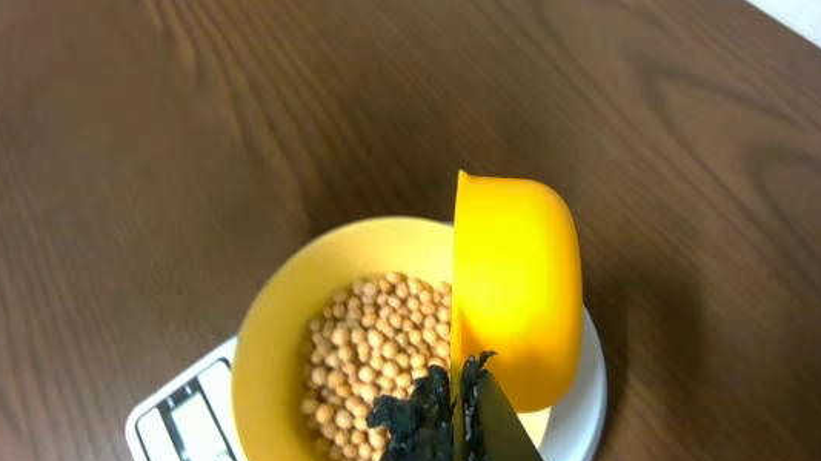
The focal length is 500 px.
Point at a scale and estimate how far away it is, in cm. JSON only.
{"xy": [180, 434], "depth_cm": 24.0}
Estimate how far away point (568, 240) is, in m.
0.11
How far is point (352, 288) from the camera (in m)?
0.23
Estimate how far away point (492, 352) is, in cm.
10.2
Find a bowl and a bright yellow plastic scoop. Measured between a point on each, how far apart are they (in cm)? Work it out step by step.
Bowl: at (375, 246), depth ≈ 21.8 cm
Bright yellow plastic scoop: at (515, 242), depth ≈ 11.0 cm
Difference across the image ≈ 4.5 cm
Depth difference = 21.8 - 11.0 = 10.8 cm
Distance = sqrt(difference across the image^2 + depth difference^2) = sqrt(4.5^2 + 10.8^2) = 11.7 cm
